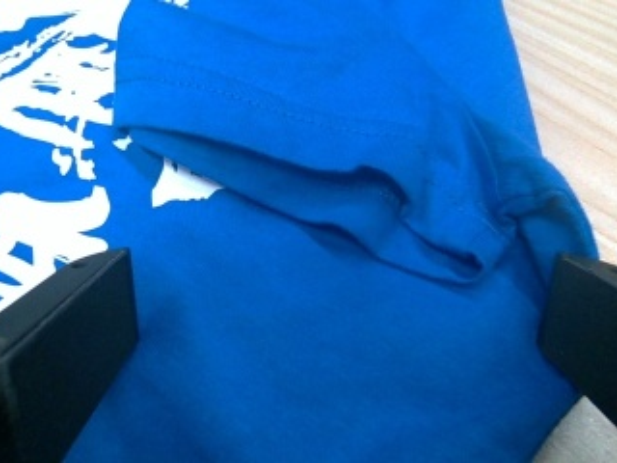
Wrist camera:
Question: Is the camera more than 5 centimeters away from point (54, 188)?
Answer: yep

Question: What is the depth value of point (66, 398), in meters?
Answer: approximately 0.06 meters

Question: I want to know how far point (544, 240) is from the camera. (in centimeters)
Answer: approximately 9 centimeters

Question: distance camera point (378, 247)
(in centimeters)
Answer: approximately 9 centimeters

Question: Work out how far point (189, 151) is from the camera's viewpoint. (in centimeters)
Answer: approximately 10 centimeters

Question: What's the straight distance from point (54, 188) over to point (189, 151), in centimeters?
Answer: approximately 3 centimeters

